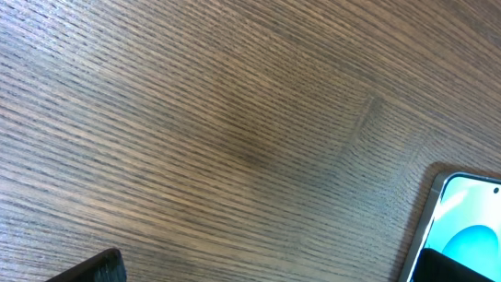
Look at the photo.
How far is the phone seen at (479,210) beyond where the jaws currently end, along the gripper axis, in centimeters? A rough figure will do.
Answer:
6 cm in the pointing direction.
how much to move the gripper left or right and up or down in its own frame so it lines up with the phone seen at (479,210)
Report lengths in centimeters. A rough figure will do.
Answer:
Shift 11 cm right and 2 cm down.
